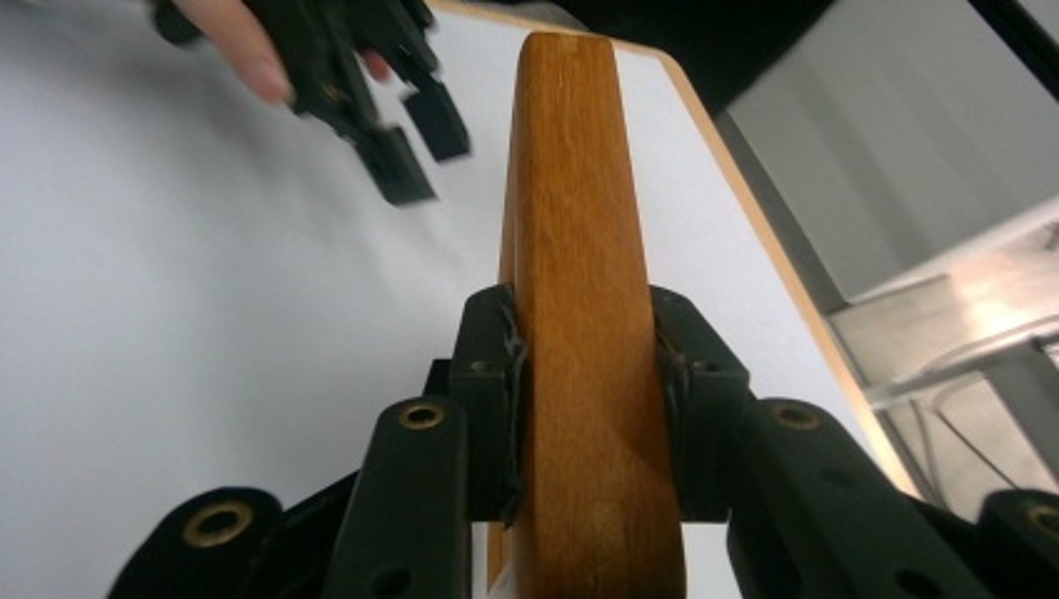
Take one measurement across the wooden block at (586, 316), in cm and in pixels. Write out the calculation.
Actual span: about 2.2 cm
Opposite edges: (518, 323), (653, 311)
Span in the image = sqrt((653 - 518)^2 + (323 - 311)^2) = 136 px
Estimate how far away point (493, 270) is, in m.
0.322
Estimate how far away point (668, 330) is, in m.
0.088
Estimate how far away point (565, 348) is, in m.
0.084
